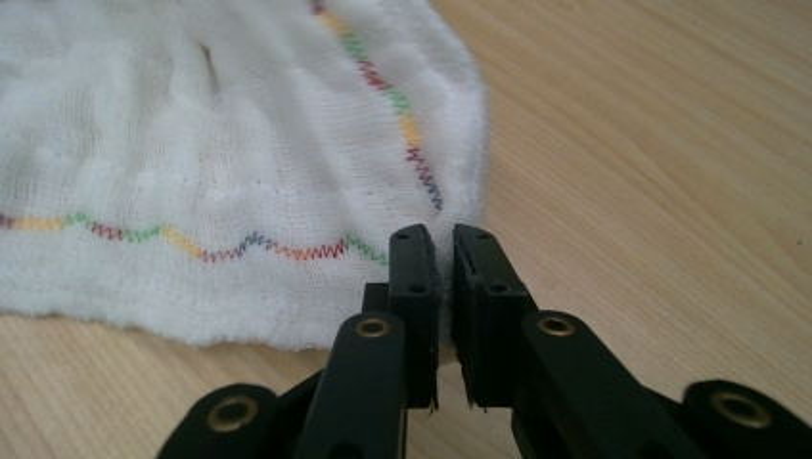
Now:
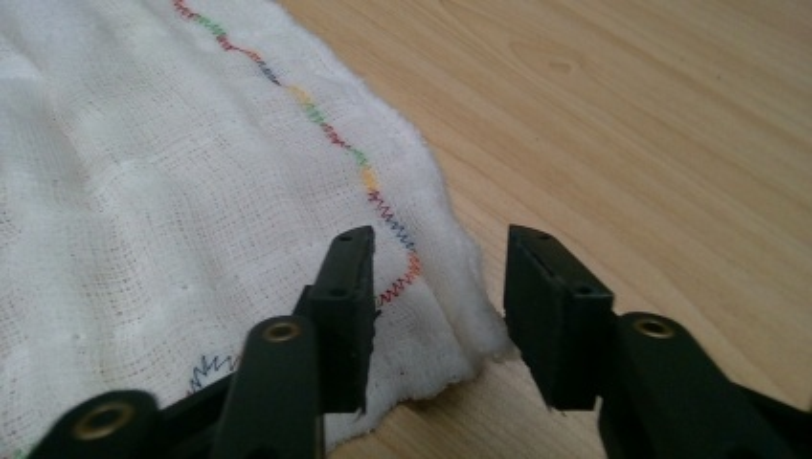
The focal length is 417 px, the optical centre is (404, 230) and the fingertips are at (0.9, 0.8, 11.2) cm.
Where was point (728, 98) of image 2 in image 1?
[701, 38]
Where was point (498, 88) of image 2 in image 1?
[517, 17]
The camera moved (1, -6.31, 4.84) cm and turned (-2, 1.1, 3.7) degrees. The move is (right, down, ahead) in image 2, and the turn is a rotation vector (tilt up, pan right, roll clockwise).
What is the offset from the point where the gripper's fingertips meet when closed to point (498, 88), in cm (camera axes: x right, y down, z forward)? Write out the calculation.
Match in image 1: (517, 17)
Lens distortion: small
With the camera's turn undone = (517, 17) rotated by (2, -1.1, -3.7) degrees = (496, -7)
Shift in y = -7 - 88 = -95 px
Pixels from centre = -7 - 230 = -237 px
Depth = (focal length · move down - pixels from centre · move ahead) / shift = (417 · (-6.31) - (-237) · 4.84) / (-95) = (-2631.27 - (-1147.08)) / (-95) = -1484.19 / (-95) = 15.6 cm
Right of the camera = (x - centre x) · depth / focal length = (498 - 404) · 15.6 / 417 = 3.5 cm
Down from the camera = (y - centre y) · depth / focal length = (88 - 230) · 15.6 / 417 = -5.3 cm
From the fingertips = (right, down, depth) - fingertips = (3.5, -5.3, 15.6) - (0.9, 0.8, 11.2) = (2.6, -6.1, 4.4) cm
Would closing now pinch that exact spot? no
